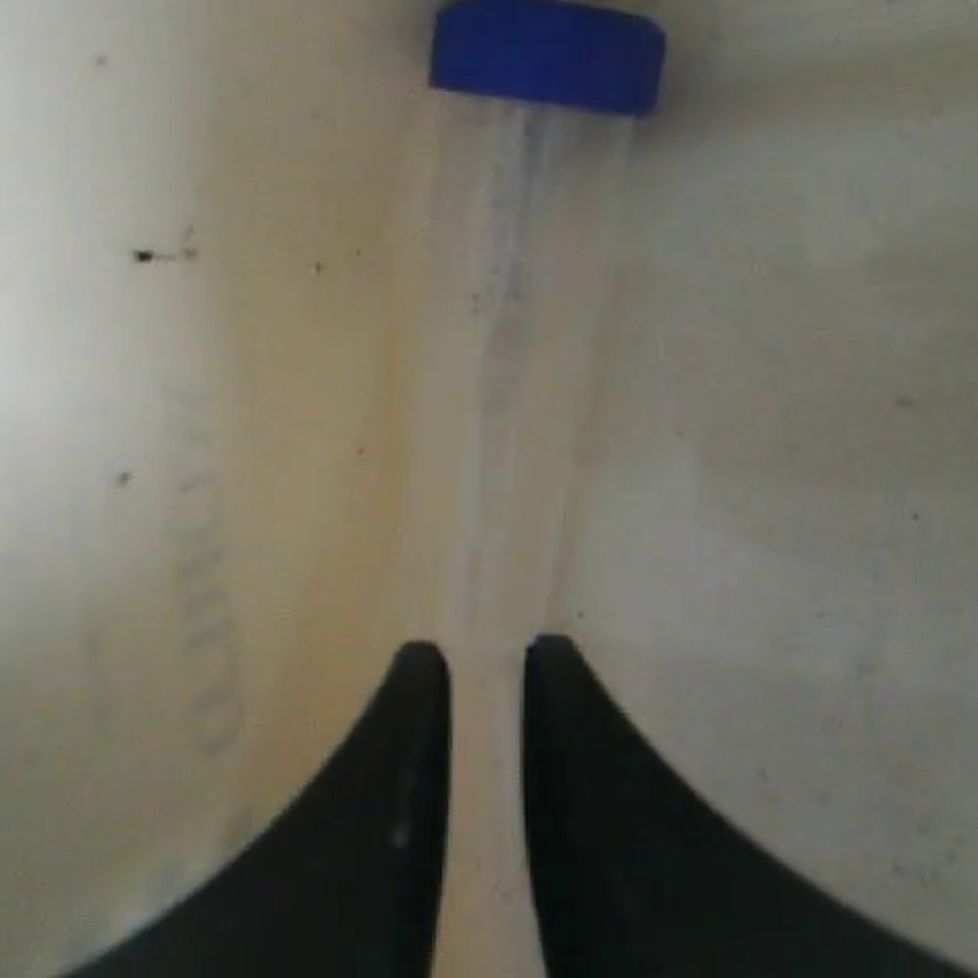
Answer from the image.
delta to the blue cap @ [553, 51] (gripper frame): Right 0.011 m / up 0.074 m / forward 0.047 m.
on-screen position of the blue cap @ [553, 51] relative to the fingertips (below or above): Above.
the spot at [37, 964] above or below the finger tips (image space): Below.
